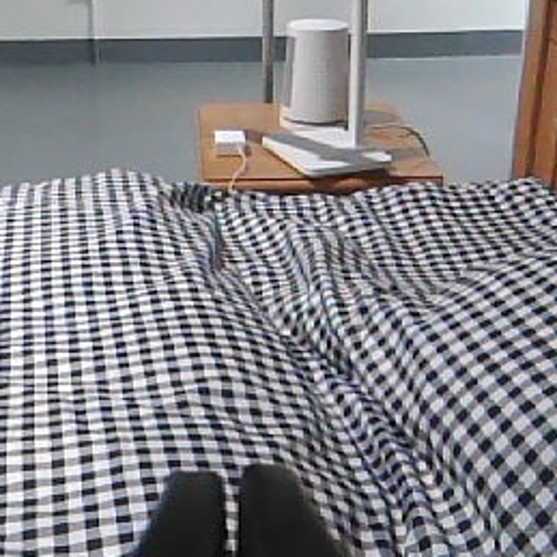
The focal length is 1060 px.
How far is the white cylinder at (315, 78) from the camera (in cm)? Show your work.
True size ≈ 18.5 cm
Endpoints: (315, 20), (315, 123)
Size in the image = 123 - 20 = 103 px
Depth = focal length · true size / size in the image = 1060 · 18.5 / 103 = 190.4 cm
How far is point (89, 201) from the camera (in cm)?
134.4
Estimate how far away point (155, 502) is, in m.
0.737
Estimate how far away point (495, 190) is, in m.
1.523
